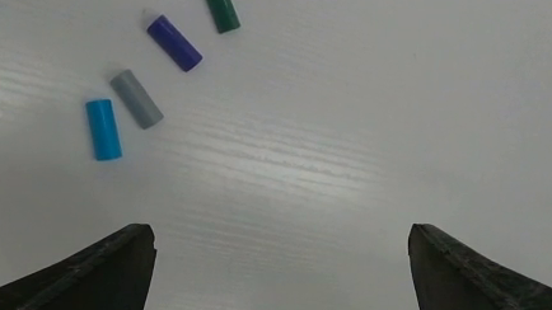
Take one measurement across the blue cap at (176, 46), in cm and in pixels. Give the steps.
True span: about 2.9 cm
Opposite edges: (153, 21), (194, 65)
Apparent span = sqrt((194 - 153)^2 + (65 - 21)^2) = 60 px
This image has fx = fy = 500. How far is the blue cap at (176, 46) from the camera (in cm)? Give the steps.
Depth = focal length * true span / apparent span = 500 * 2.9 / 60 = 24.2 cm
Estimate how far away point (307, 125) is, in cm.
30.7
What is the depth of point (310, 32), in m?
0.304
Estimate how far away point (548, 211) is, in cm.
42.6
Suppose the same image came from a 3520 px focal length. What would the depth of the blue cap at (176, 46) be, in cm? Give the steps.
Depth = focal length * true span / apparent span = 3520 * 2.9 / 60 = 170.1 cm
